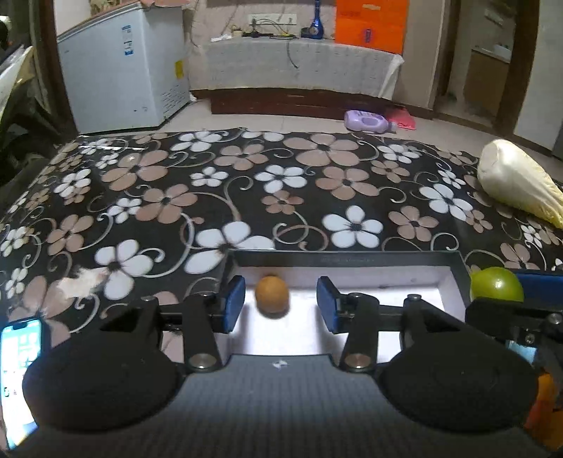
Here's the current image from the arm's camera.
### If a text caption were centered exactly between the cabbage and the small brown fruit at (x=272, y=293), on which side of the caption would the small brown fruit at (x=272, y=293) be: right or left?
left

### If a divider were set up midway between the small brown fruit at (x=272, y=293) and the cabbage, which compartment would the cabbage end up in, from the camera's view: right or left?
right

### Compared with the cabbage, does the small brown fruit at (x=272, y=293) have more room between it and the photo's bottom edge?
no

### To make 'the cabbage is ___ the camera than the small brown fruit at (x=272, y=293)' false, which would you put in the blank, farther from or closer to?
closer to

